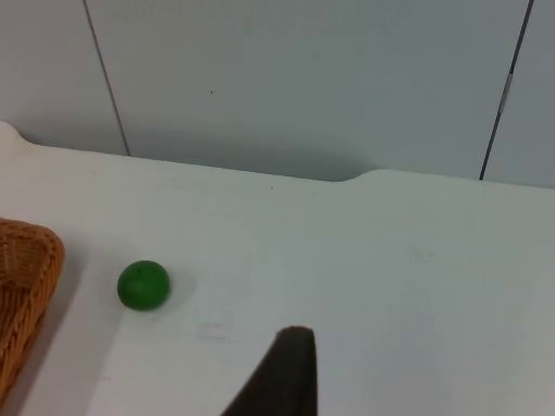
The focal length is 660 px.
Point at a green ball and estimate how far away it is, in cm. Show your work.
Position in the image: (144, 283)
Opposite edges: (143, 260), (143, 310)
Apparent size = 310 − 260 = 50 px
Real size ≈ 4.3 cm
Distance from the camera = focal length × real size / apparent size = 660 × 4.3 / 50 = 56.8 cm
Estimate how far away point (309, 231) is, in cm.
67.0
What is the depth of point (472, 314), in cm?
61.1
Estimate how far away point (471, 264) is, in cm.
65.1
